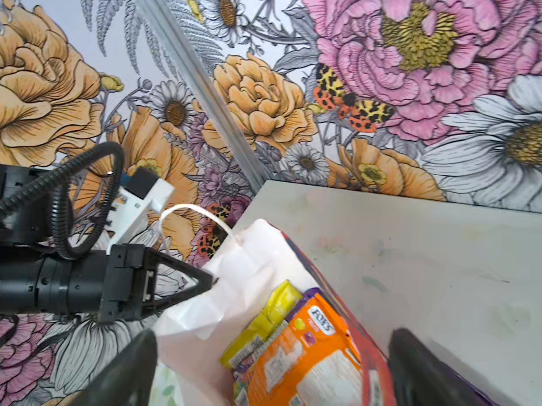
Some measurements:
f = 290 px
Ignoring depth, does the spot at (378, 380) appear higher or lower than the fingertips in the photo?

lower

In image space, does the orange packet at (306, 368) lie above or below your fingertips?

below

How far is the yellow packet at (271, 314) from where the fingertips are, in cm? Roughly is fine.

32

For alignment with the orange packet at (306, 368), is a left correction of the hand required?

no

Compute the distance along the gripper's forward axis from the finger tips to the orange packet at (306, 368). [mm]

128

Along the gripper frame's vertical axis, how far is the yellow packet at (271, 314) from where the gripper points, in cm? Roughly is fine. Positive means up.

-24

